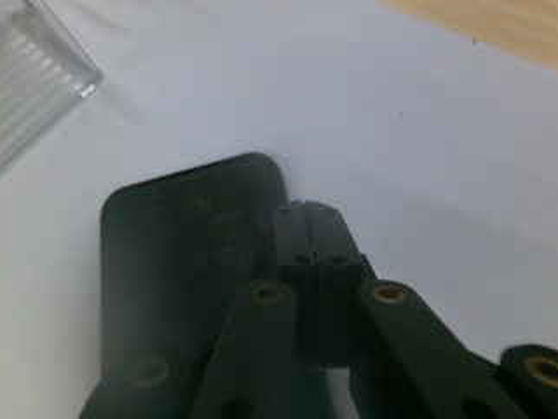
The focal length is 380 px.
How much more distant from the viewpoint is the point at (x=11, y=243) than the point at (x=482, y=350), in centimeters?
Close to 4.5 centimetres.
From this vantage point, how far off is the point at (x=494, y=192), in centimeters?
I'd say 14.1 centimetres.
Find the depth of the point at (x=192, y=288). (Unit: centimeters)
Maybe 13.5 centimetres.
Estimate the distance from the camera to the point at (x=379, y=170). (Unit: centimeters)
Roughly 15.2 centimetres from the viewpoint.
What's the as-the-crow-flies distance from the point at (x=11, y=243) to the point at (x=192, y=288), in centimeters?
Roughly 9.8 centimetres in a straight line.
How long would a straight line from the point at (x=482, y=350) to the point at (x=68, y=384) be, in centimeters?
Estimated: 14.8 centimetres.
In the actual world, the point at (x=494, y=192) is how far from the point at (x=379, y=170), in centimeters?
Straight line: 4.2 centimetres.
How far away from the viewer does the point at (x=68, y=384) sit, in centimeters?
Maybe 14.1 centimetres.
